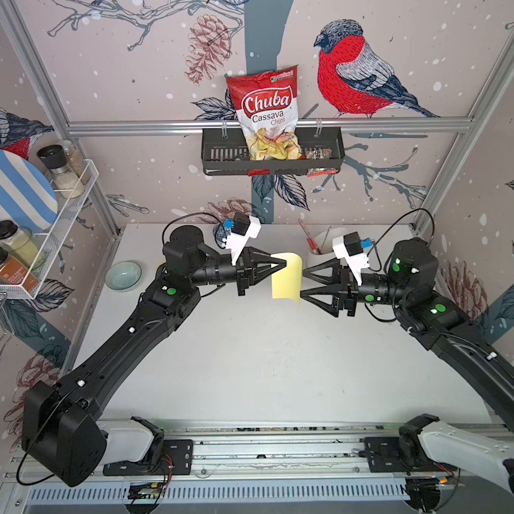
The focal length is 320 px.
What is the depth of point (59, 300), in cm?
95.5
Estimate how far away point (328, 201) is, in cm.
122.4
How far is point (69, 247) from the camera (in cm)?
101.1
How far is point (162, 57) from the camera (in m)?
0.842
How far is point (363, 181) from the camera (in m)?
1.165
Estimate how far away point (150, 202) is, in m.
1.206
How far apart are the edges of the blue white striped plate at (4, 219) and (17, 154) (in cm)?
17.5
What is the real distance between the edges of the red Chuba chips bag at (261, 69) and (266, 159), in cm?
21.7
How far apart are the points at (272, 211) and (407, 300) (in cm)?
76.7
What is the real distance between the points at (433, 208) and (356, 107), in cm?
51.2
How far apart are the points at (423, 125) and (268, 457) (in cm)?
101.2
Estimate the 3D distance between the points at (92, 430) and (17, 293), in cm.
38.8
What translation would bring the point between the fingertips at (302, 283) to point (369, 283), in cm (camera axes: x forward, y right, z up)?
-5.1, 11.5, 0.5
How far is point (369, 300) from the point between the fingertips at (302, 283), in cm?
12.8
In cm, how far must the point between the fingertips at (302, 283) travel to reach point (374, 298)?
13.6
